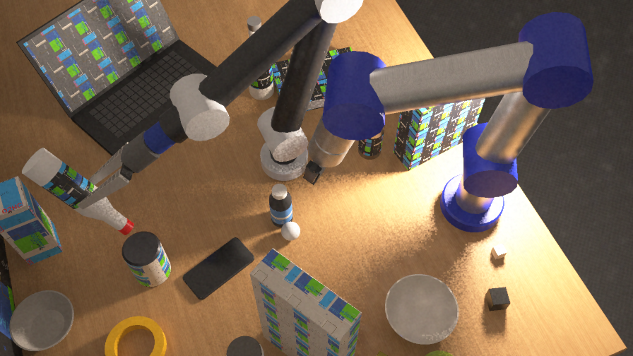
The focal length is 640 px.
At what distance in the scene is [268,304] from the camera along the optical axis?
3.403 ft

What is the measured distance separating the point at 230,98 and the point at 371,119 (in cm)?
26.0

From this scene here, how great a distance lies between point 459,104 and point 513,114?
257 millimetres

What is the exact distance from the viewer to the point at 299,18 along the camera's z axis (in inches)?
41.98

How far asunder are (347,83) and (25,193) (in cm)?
64.8

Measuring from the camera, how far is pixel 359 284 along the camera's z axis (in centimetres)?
130.0

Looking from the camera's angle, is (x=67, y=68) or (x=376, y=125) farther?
(x=67, y=68)

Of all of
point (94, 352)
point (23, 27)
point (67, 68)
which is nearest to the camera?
point (94, 352)

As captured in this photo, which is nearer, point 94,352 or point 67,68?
point 94,352

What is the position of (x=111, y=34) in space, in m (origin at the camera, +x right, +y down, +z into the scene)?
(-0.483, -0.339, 1.513)

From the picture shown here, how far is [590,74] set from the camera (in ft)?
3.097

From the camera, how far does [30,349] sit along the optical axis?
119.3 cm

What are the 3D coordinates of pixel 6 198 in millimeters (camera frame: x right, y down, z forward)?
(-569, 37, 1177)

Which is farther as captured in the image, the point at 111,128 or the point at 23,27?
the point at 23,27

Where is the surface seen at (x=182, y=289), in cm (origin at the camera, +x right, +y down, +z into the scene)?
(-27.0, 22.5, 129.5)

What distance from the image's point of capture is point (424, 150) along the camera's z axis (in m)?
1.406

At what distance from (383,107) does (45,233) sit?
71.7 centimetres

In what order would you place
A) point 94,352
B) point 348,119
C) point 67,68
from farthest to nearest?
point 67,68 > point 94,352 > point 348,119

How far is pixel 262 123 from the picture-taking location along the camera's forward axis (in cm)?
135.1

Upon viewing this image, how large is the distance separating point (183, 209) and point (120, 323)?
280mm

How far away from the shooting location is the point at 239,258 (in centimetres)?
132.1

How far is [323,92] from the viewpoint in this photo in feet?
4.986
